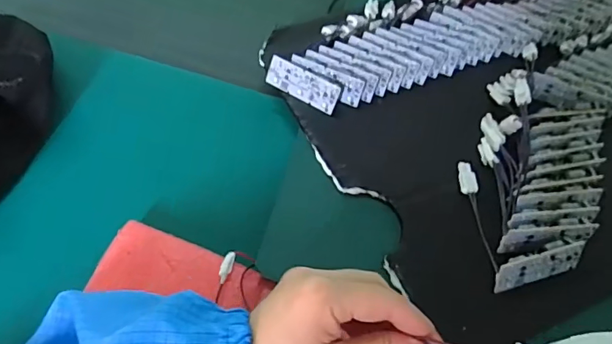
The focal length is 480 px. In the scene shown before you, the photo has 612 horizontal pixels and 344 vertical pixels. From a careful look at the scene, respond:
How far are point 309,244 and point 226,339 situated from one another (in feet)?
0.402

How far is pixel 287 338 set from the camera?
0.232 m

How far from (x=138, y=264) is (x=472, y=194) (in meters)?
0.244

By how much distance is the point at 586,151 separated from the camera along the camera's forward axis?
382 millimetres

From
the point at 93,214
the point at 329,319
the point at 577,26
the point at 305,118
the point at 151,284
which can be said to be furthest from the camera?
the point at 577,26

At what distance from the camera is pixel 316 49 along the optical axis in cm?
41.8

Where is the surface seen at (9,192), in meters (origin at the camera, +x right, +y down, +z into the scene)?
(-0.230, 0.016, 0.357)

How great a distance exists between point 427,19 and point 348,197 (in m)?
0.205

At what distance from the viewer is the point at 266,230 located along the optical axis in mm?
344

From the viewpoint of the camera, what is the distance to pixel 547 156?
378 mm

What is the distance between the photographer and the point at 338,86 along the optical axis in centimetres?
39.4

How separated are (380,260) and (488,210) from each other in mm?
87

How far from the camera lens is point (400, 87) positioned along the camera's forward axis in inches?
16.94

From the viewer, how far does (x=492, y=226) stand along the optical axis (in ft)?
1.147

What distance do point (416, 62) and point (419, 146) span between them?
78 mm

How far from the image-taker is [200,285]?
316 millimetres

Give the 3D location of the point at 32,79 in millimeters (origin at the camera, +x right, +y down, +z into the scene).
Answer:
(-222, -74, 373)

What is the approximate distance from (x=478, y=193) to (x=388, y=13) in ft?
0.669

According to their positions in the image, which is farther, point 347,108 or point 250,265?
point 347,108

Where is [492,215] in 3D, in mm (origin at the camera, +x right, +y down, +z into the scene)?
(131, 32, 354)

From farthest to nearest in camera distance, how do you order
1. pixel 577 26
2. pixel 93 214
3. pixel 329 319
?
pixel 577 26 → pixel 93 214 → pixel 329 319

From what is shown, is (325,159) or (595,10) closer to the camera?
(325,159)
